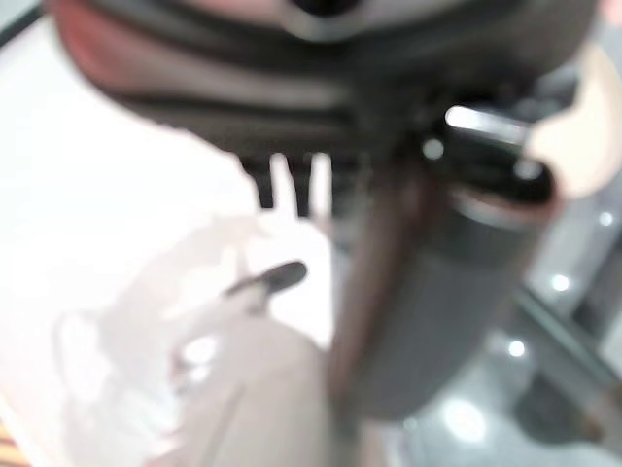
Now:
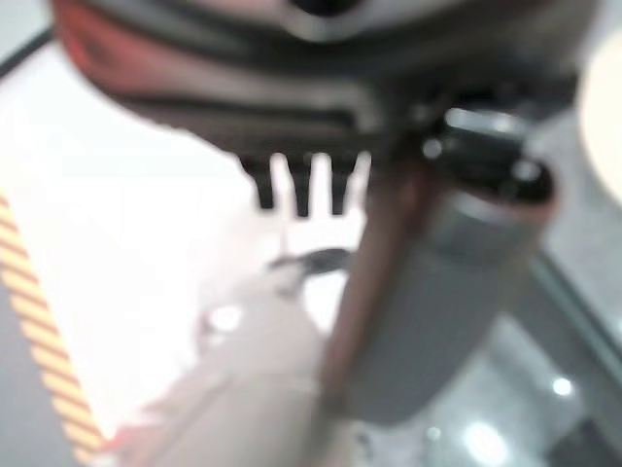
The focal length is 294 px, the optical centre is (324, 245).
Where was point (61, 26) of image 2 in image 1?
on the gripper
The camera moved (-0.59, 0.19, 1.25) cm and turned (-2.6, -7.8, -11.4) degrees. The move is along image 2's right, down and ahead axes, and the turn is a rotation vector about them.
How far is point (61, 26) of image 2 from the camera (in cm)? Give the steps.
Same point in image 1: it moves with the camera, so can't triangulate
Estimated depth: about 4.2 cm
